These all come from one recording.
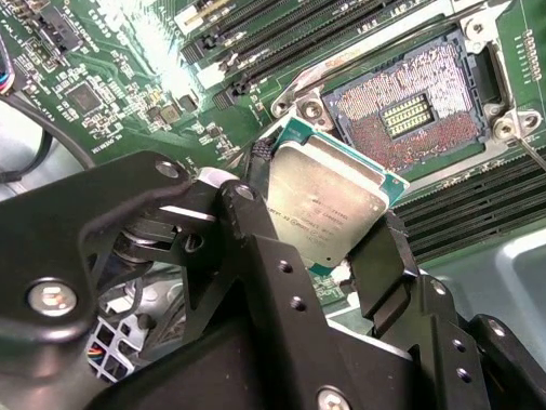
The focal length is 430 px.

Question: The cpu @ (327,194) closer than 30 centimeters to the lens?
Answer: Yes.

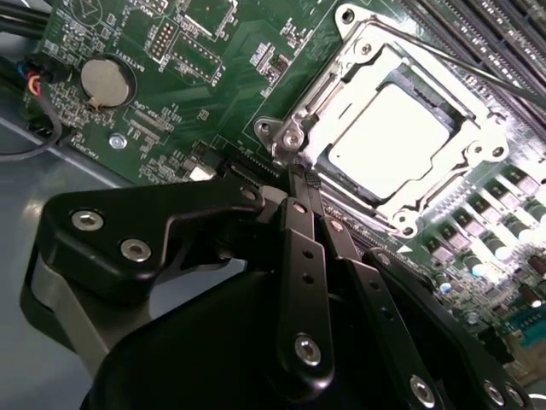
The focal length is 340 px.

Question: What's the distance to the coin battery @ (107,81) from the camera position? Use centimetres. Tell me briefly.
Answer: I'd estimate 14.0 centimeters.

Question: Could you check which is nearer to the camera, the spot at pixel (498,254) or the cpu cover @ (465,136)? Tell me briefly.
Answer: That's the cpu cover @ (465,136).

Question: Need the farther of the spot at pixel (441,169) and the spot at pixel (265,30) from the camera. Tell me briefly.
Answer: That's the spot at pixel (441,169).

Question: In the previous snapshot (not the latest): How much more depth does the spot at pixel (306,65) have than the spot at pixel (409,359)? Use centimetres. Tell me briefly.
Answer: Looks like 8.1 centimeters.

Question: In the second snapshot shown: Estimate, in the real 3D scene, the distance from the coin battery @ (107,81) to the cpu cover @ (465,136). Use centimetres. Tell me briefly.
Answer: Somewhere around 15.4 centimeters.

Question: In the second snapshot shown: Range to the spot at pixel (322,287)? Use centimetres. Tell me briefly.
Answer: 8.4 centimeters.

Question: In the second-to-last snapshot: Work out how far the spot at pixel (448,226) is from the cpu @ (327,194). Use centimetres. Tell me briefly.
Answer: Somewhere around 9.9 centimeters.

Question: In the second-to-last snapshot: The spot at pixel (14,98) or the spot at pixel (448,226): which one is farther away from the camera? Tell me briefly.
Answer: the spot at pixel (448,226)

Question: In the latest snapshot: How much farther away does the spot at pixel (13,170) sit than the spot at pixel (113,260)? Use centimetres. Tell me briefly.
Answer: Something like 6.7 centimeters.

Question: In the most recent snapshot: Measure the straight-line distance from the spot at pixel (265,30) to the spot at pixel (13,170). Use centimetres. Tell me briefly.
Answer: Roughly 11.6 centimeters in a straight line.

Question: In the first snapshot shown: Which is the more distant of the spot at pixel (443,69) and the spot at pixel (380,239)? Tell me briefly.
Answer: the spot at pixel (443,69)

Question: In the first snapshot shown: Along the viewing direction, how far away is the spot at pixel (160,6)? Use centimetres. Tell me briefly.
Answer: Its depth is about 16.8 centimeters.

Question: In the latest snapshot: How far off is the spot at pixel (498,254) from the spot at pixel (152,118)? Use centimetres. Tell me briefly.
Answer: roughly 18.8 centimeters

